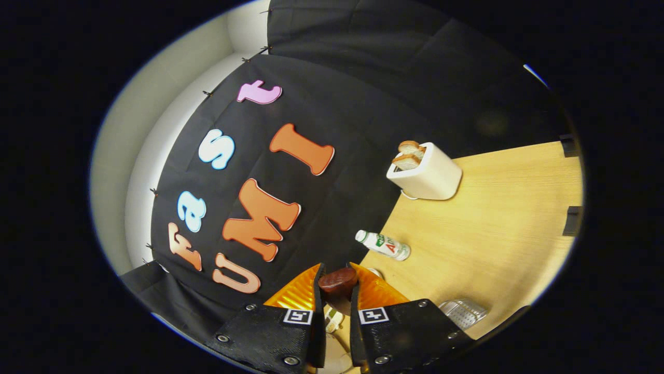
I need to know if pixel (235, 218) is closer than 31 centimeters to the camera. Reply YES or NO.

NO

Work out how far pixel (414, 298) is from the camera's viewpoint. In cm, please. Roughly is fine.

30 centimeters

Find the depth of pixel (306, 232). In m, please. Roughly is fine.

0.73 meters

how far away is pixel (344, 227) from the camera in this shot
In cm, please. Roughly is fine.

74 centimeters

